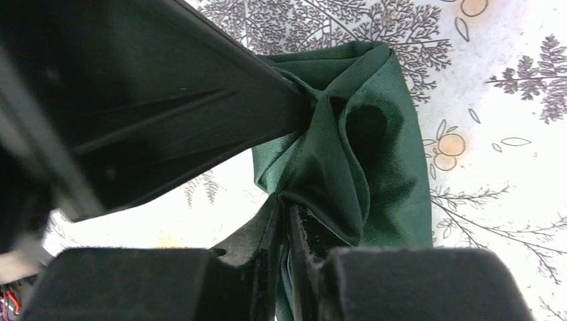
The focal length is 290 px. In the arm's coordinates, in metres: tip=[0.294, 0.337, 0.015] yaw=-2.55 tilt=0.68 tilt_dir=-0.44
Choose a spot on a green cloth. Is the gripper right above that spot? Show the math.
Green cloth: at (345, 168)
Where the gripper would land: (291, 192)
Error right in the image ≈ 0.034 m
Error up in the image ≈ 0.028 m
Image right, in the arm's axes = (cos(yaw), sin(yaw)) = (cos(-2.55), sin(-2.55)) = (-0.830, -0.558)
Image up, in the arm's axes = (-sin(yaw), cos(yaw)) = (0.558, -0.830)
Move = error right × image right + error up × image up = 0.034 × (-0.830, -0.558) + 0.028 × (0.558, -0.830) = (-0.013, -0.042) m
New position = tip + move = (0.294, 0.337) + (-0.013, -0.042) = (0.281, 0.295) m
Distance to move = √((-0.013)² + (-0.042)²) = 0.044 m
Lined up (within 0.02 m)? 0.044 ≥ 0.02, so no
